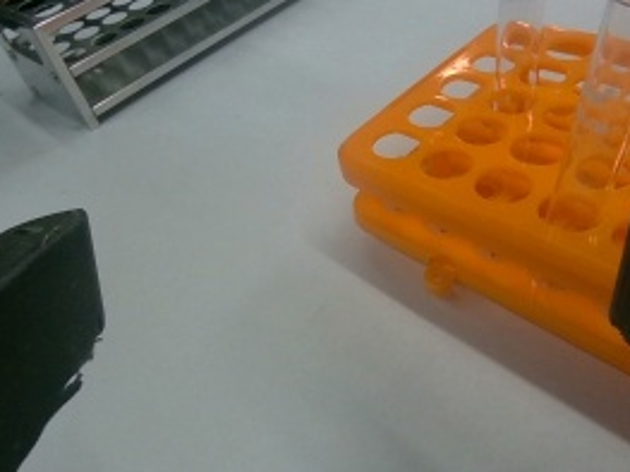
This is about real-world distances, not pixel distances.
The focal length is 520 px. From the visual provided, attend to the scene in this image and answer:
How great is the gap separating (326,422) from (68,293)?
12.2 cm

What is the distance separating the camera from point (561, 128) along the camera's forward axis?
18.9 centimetres

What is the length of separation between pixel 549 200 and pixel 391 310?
73 millimetres

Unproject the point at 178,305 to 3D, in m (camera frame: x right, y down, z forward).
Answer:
(-0.059, 0.030, 0.227)

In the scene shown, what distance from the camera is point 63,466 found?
0.185m

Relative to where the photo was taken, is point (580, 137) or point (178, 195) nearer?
point (580, 137)

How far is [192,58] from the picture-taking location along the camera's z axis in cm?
39.5

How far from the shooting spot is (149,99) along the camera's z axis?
1.196ft

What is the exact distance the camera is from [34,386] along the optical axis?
7.0cm

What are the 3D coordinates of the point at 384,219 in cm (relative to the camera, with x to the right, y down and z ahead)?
(2.7, -0.7, 20.4)

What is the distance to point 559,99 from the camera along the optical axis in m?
0.196

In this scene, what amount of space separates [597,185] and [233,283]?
0.147m

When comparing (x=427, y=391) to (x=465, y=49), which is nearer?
(x=427, y=391)

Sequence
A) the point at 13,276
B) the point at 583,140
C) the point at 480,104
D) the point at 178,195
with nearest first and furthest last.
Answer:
the point at 13,276
the point at 583,140
the point at 480,104
the point at 178,195

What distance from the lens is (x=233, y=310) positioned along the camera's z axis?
0.720 feet

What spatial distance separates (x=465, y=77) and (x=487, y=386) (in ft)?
0.413

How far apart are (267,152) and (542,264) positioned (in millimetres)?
178

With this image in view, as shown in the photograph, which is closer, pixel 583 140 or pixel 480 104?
pixel 583 140

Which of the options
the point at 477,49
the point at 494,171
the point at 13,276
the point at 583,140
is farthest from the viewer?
the point at 477,49

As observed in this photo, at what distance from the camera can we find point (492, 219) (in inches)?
6.38

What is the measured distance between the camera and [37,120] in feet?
1.229

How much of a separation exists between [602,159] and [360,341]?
10.4cm

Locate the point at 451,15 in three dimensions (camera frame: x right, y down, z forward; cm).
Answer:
(9.7, -15.6, 36.5)
